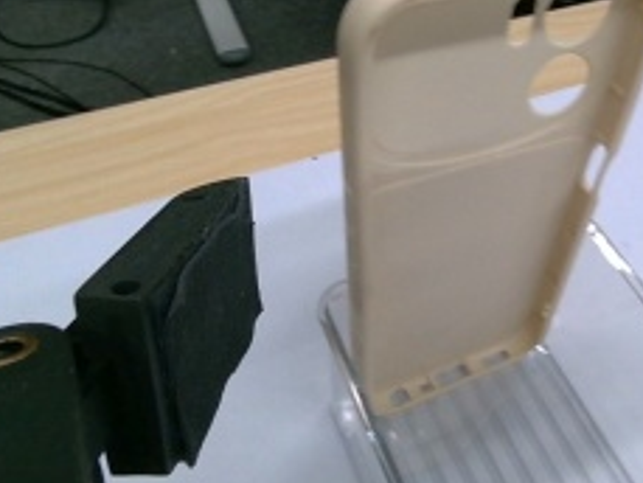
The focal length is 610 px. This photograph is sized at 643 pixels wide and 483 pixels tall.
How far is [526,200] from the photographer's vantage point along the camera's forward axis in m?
0.181

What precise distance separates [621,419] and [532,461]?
0.043 meters

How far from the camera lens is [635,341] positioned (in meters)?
0.250

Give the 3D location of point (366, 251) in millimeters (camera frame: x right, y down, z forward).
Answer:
(12, 3, 162)

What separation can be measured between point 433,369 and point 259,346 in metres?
0.071

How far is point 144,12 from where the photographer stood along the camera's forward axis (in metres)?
1.485

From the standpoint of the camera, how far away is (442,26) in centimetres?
12.7

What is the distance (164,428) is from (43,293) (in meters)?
0.223

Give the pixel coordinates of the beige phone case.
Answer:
[487,164]

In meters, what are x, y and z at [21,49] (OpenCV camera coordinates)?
(-0.635, -0.415, 1.408)

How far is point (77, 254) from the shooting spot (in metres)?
0.289

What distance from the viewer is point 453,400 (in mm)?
238

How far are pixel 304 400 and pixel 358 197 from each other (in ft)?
0.391

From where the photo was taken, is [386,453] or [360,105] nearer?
[360,105]

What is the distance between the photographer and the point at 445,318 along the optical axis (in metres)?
0.215

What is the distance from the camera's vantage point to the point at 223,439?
9.24 inches

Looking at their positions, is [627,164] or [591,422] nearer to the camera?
[591,422]

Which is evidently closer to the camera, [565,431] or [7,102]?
[565,431]
